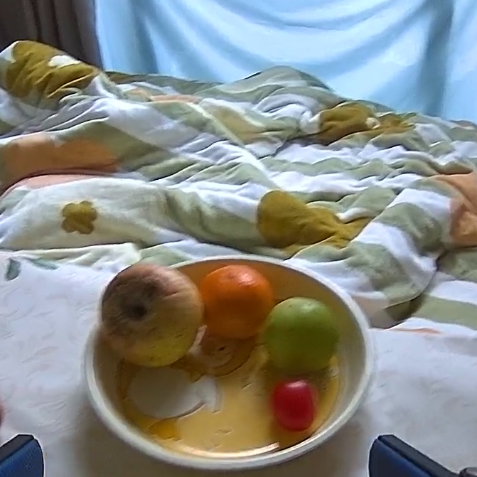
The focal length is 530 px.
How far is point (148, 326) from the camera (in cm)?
34.3
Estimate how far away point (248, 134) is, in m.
1.046
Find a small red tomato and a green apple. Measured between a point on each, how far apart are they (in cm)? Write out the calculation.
Small red tomato: at (291, 403), depth ≈ 32.3 cm
Green apple: at (299, 335), depth ≈ 34.7 cm
Difference across the image ≈ 4.2 cm
Depth difference = 34.7 − 32.3 = 2.4 cm
Distance = √(difference across the image² + depth difference²) = √(4.2² + 2.4²) = 4.8 cm
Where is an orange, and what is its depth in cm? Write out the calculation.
Position in the image: (236, 293)
Opposite edges: (231, 264), (245, 338)
Apparent span = √((245 − 231)² + (338 − 264)²) = 75 px
Real span ≈ 5.5 cm
Distance from the camera = focal length × real span / apparent span = 530 × 5.5 / 75 = 38.9 cm
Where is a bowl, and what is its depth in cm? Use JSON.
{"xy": [355, 351], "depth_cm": 35.5}
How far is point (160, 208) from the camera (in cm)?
84.4
